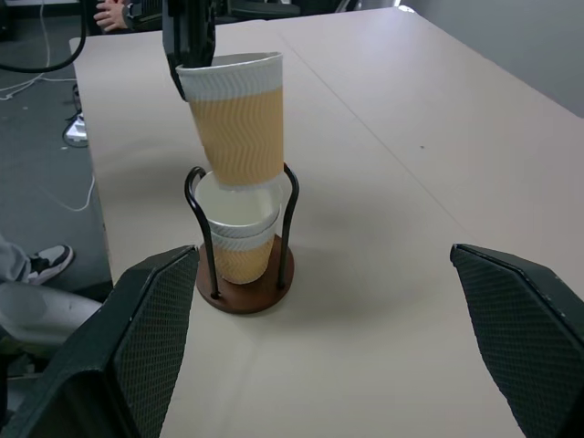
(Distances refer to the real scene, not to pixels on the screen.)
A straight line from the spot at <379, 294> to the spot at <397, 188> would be 168mm long.
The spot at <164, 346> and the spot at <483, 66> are 889mm apart.
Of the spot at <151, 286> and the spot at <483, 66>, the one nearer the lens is the spot at <151, 286>.
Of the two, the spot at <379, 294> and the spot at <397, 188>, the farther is the spot at <397, 188>.
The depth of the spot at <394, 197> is 467mm.
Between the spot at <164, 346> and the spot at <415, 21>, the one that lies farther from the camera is the spot at <415, 21>.
